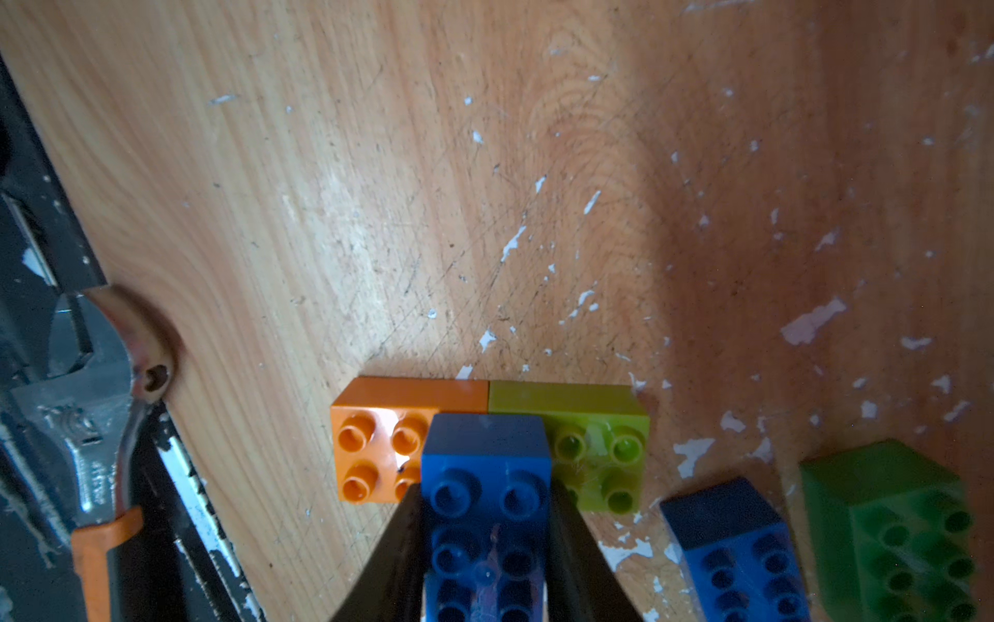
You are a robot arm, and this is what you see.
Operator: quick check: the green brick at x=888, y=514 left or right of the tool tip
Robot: Right, that's it.
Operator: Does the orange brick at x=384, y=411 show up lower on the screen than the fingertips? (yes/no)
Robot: No.
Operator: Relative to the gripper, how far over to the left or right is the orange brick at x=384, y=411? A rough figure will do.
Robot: Close to 3 cm to the left.
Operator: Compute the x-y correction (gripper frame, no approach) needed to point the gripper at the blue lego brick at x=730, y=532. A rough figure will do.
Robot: Shift 8 cm to the right and 2 cm down.
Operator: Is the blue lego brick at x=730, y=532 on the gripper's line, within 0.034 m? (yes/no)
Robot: No
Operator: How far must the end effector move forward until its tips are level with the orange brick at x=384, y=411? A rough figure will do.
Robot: Around 2 cm forward.
